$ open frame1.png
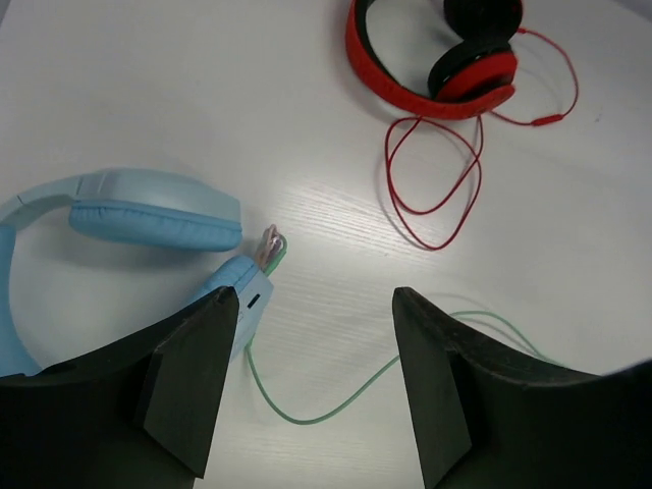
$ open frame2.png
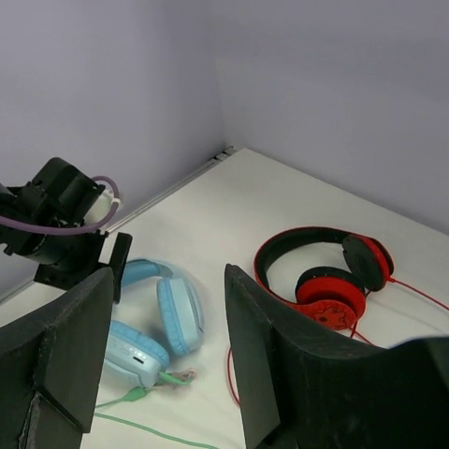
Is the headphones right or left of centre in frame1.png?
left
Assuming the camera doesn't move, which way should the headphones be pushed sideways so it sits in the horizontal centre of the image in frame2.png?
left
